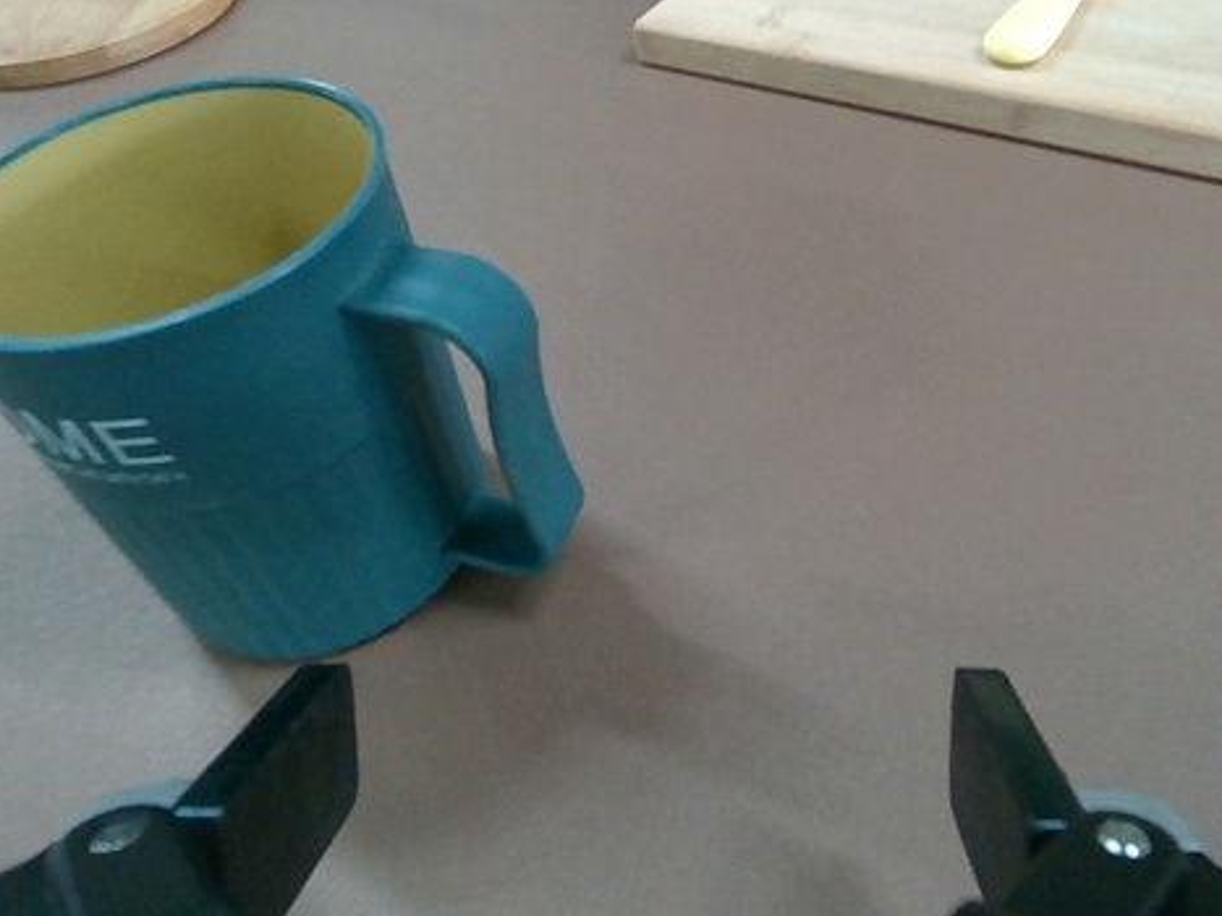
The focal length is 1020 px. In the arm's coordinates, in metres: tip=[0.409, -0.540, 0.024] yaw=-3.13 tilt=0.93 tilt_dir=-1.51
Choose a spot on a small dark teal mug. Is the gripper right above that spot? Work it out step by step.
Small dark teal mug: pixel (299, 399)
Spot straight below the gripper: (676, 815)
Error right in the image ≈ -0.058 m
Error up in the image ≈ 0.042 m
Image right, in the arm's axes = (cos(yaw), sin(yaw)) = (cos(-3.13), sin(-3.13)) = (-1.000, -0.012)
Image up, in the arm's axes = (-sin(yaw), cos(yaw)) = (0.012, -1.000)
Move = error right × image right + error up × image up = -0.058 × (-1.000, -0.012) + 0.042 × (0.012, -1.000) = (0.059, -0.041) m
New position = tip + move = (0.409, -0.540) + (0.059, -0.041) = (0.468, -0.581) m
Length of the move = √(0.059² + (-0.041)²) = 0.072 m
Lined up (within 0.02 m)? 0.072 ≥ 0.02, so no
